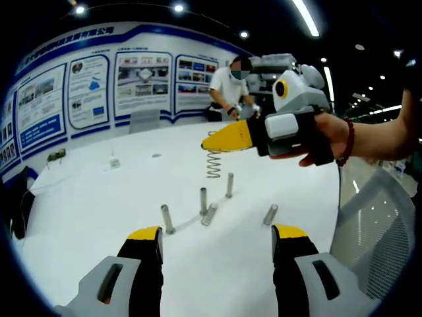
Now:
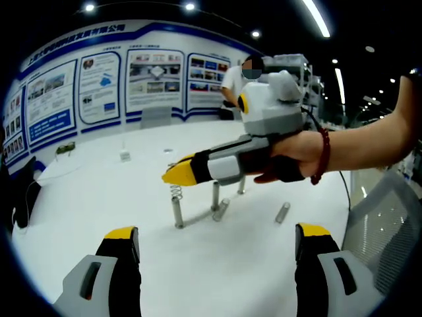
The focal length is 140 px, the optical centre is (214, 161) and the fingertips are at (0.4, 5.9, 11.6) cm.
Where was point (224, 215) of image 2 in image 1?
[212, 220]
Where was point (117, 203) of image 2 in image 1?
[111, 211]
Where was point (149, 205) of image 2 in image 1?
[141, 212]
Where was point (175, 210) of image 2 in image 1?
[164, 217]
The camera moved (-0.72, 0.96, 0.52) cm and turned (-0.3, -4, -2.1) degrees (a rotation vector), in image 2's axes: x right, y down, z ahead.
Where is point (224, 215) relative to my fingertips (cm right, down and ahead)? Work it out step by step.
In image 1: (212, 220)
Lens distortion: small
With the camera's turn undone = (212, 220) rotated by (0.3, 4, 2.1) degrees = (220, 219)
Shift in x = 220 - 224 = -4 px, too small to triangulate
Depth ~ 24.0 cm
Right of the camera ~ 1.8 cm
Down from the camera ~ 9.7 cm
Offset = (right, down, depth) - fingertips = (1.8, 9.7, 24.0) - (0.4, 5.9, 11.6) = (1.4, 3.8, 12.4) cm
Between the fingers? no
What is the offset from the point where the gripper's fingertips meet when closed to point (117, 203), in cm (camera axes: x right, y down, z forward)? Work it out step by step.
In image 1: (111, 211)
Lens distortion: too large to triangulate
Depth ~ 24.1 cm
Right of the camera ~ -21.0 cm
Down from the camera ~ 8.9 cm
Offset = (right, down, depth) - fingertips = (-21.0, 8.9, 24.1) - (0.4, 5.9, 11.6) = (-21.4, 3.0, 12.5) cm
Between the fingers? no
